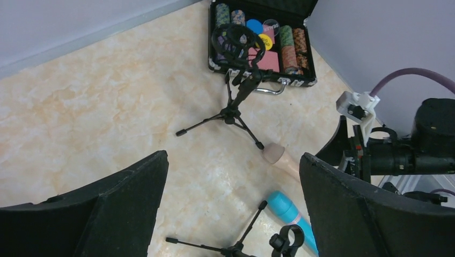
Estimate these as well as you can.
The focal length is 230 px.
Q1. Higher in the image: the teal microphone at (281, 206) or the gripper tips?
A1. The gripper tips.

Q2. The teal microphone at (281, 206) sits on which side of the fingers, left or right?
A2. Right.

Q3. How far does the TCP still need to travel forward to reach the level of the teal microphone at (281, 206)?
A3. 10.3 cm.

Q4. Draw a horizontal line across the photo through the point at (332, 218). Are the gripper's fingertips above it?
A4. Yes.

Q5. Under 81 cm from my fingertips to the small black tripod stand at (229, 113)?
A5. Yes.

